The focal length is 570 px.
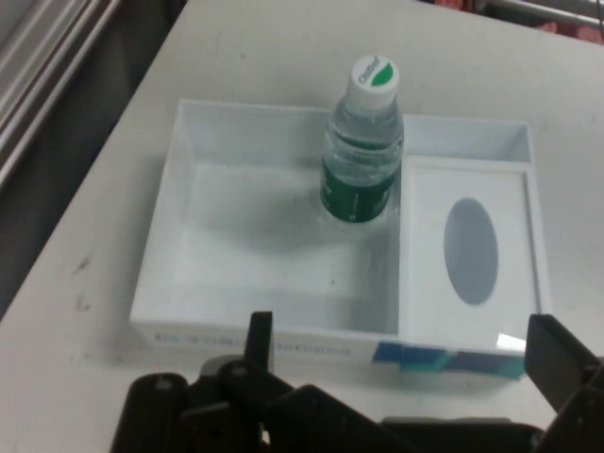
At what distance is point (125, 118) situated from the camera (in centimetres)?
58.2

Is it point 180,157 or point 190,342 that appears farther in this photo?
point 180,157

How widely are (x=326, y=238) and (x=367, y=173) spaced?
0.100 m

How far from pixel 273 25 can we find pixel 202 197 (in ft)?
0.750

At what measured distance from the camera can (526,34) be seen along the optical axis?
0.632 m

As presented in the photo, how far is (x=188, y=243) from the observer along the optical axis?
51.5 centimetres

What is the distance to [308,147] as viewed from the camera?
0.535 m

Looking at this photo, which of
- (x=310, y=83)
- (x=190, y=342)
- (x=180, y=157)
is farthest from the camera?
(x=310, y=83)

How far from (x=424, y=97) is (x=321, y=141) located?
0.452 ft

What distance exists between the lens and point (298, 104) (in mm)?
589

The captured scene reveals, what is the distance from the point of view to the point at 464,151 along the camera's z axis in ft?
1.733

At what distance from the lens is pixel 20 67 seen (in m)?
0.582

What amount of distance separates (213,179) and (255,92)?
0.114 m

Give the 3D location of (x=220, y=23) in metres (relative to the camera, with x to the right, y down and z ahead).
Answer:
(-0.091, -0.226, 0.639)

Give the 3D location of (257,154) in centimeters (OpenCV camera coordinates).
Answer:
(-4.3, -6.8, 54.4)

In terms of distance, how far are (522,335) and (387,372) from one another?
0.113m

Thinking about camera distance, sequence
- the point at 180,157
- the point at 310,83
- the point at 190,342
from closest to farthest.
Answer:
the point at 190,342
the point at 180,157
the point at 310,83

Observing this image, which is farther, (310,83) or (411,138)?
(310,83)

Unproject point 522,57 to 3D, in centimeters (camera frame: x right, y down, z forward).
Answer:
(23.5, -18.1, 61.7)

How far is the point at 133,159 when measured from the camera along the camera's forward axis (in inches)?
22.00

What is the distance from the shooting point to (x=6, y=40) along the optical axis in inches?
23.22

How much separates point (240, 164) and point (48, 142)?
0.785 ft
